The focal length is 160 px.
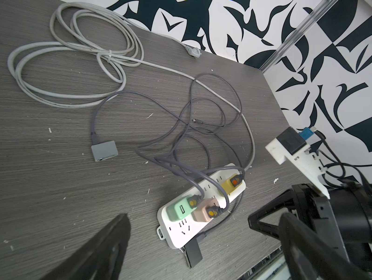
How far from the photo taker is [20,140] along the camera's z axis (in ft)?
0.921

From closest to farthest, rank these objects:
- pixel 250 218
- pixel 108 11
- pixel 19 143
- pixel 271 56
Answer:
pixel 250 218 < pixel 19 143 < pixel 108 11 < pixel 271 56

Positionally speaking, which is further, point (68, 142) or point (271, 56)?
point (271, 56)

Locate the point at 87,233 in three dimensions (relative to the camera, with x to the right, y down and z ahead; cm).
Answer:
(-15.2, 13.7, 26.6)

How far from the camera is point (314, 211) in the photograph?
166 mm

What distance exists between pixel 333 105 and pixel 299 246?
0.824m

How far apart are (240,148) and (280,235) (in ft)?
1.396

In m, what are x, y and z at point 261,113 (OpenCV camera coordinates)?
(0.331, -0.109, 0.648)

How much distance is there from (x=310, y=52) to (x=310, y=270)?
36.50 inches

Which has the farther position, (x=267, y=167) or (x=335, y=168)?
(x=335, y=168)

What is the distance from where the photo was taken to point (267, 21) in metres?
0.655

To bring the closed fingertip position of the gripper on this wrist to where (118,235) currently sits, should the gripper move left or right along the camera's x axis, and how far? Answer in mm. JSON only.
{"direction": "left", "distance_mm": 46}

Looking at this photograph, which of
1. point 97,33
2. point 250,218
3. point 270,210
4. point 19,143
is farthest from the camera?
point 97,33

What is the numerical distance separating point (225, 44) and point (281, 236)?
2.577 ft

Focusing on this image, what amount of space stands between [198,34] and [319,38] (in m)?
0.560

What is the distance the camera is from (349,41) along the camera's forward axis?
556mm

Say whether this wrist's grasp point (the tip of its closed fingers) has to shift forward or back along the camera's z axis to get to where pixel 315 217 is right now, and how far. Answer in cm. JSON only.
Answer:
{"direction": "forward", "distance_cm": 6.6}

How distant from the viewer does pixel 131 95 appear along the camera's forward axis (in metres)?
0.407

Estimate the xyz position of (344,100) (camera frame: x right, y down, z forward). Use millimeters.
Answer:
(665, -153, 579)

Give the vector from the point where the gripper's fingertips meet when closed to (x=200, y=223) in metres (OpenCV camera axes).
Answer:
(0.020, 0.104, 0.213)

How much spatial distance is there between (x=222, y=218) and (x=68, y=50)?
51.0 centimetres

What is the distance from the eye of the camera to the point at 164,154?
1.225 ft

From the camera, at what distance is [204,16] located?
0.577 m

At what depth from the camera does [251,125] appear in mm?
579

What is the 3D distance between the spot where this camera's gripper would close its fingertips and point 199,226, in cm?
23.8

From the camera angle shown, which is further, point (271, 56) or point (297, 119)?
point (271, 56)

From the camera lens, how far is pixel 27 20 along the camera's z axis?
367 mm
